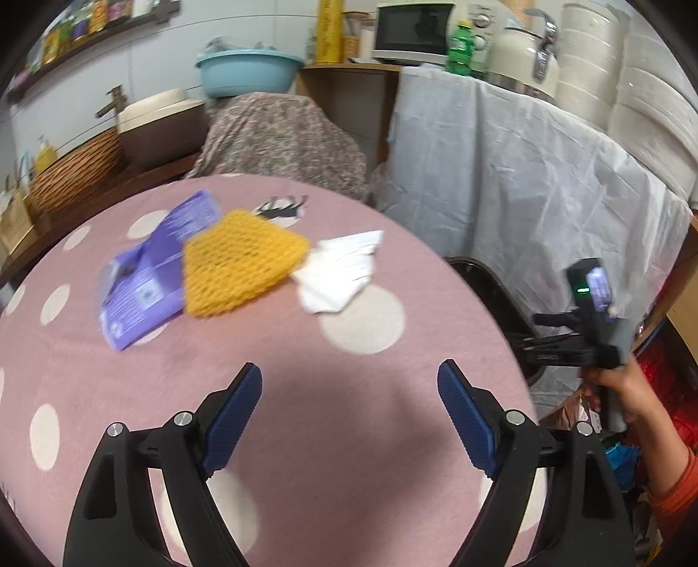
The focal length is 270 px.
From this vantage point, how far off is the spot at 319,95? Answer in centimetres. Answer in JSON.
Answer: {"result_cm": 98.1}
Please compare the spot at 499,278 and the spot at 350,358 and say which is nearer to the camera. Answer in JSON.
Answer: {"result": "spot at 350,358"}
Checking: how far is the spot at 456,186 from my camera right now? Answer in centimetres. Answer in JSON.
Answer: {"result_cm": 53.7}
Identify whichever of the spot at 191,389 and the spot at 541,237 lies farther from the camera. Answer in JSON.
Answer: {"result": "spot at 541,237"}
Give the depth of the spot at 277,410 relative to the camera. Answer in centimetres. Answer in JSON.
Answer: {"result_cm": 15.9}
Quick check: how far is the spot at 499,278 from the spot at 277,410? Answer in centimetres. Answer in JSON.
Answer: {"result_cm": 51.8}
